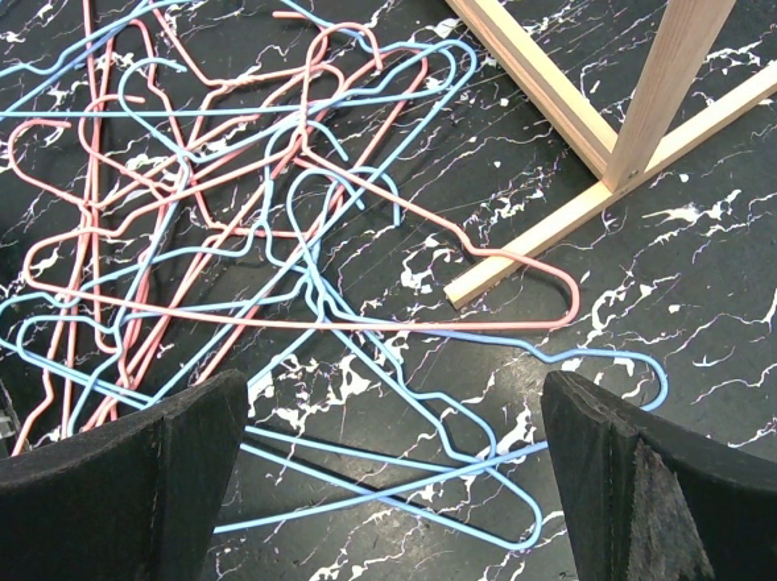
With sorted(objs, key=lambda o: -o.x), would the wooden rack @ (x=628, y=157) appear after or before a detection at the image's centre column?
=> Before.
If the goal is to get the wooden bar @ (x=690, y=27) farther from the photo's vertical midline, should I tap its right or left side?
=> Left.
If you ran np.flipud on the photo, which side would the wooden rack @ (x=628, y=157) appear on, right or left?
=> Right.
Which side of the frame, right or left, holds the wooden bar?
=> Right.
